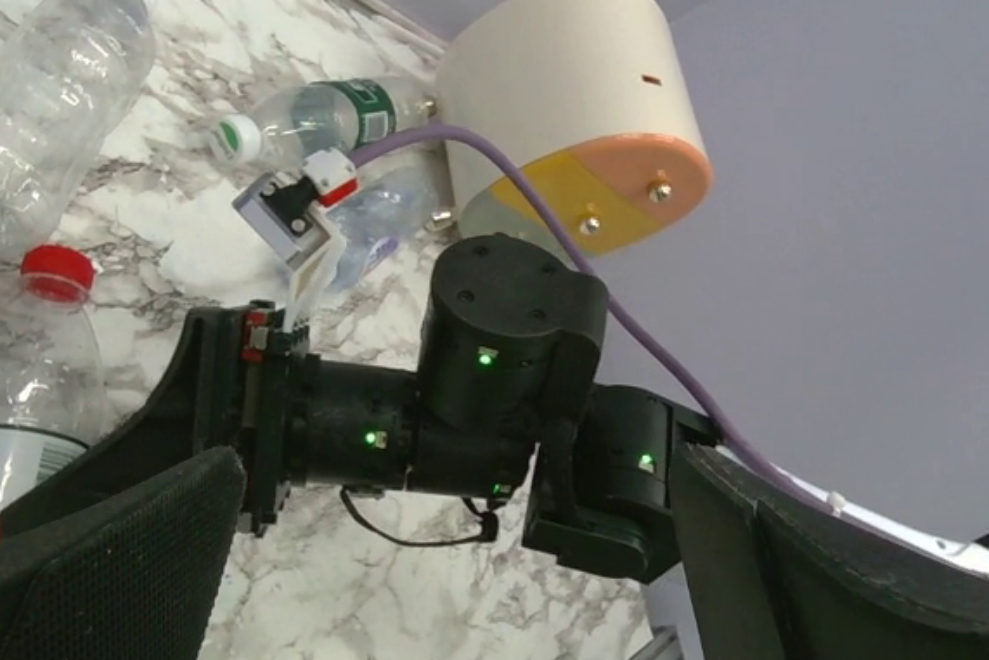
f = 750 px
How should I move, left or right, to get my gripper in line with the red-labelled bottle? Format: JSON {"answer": "left"}
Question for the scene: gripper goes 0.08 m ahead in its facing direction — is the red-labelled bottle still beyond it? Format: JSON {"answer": true}
